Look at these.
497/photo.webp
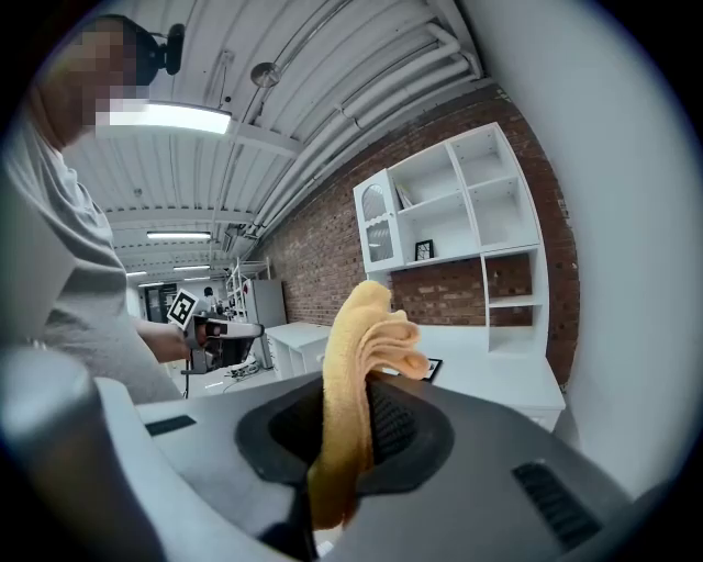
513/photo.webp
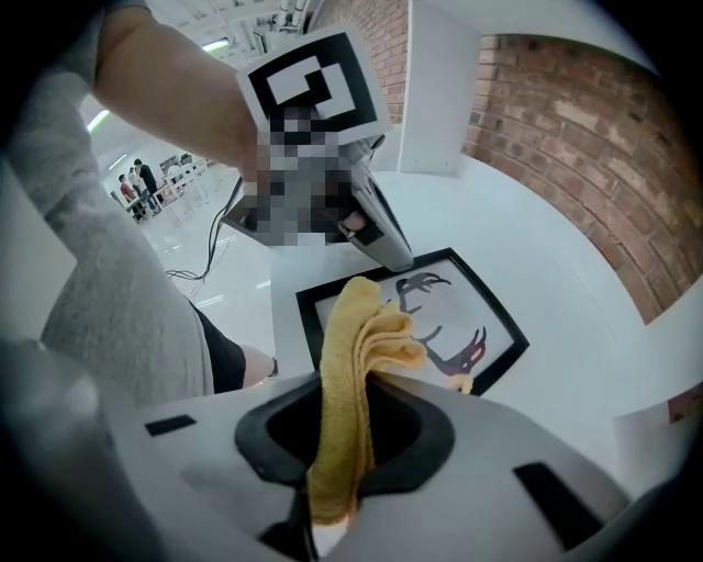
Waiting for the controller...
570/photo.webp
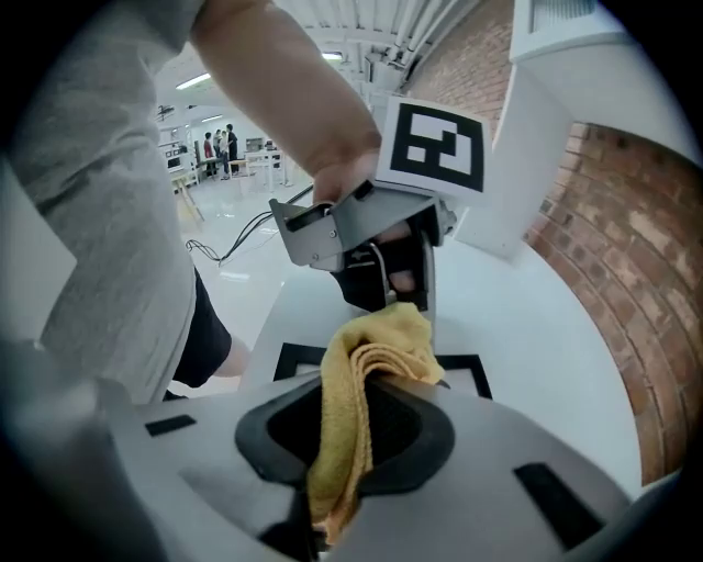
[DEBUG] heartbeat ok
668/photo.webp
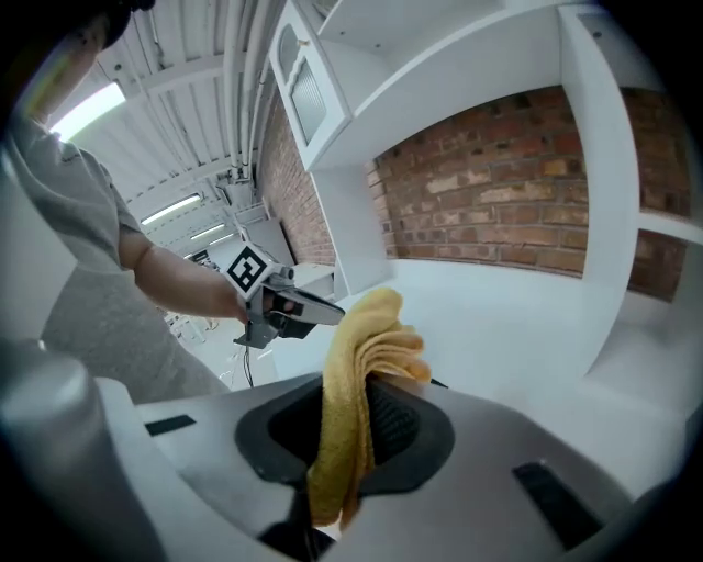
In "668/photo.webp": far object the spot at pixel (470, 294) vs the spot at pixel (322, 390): the spot at pixel (470, 294)
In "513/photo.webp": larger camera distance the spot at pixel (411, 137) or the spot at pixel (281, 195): the spot at pixel (411, 137)
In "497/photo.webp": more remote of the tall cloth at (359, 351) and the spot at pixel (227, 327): the spot at pixel (227, 327)
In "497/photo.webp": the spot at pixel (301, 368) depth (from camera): 5ft
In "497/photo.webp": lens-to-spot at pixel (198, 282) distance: 13ft
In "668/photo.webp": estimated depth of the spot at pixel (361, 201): 2ft
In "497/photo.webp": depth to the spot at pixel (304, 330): 6ft
